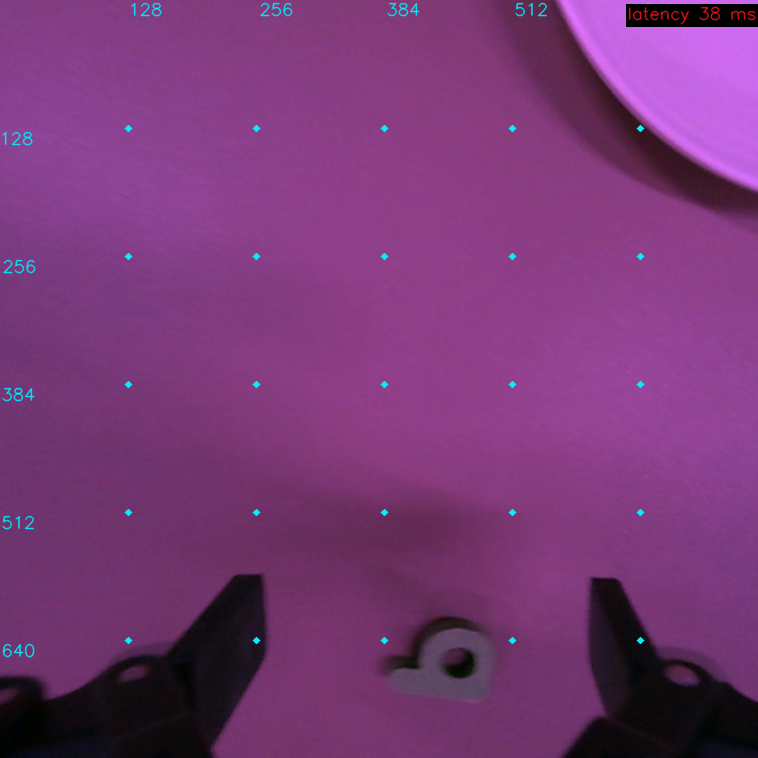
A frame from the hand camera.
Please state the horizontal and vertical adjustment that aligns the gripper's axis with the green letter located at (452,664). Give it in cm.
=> right: 0.6cm / down: 3.3cm
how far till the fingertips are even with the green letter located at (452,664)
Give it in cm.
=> about 3.5cm
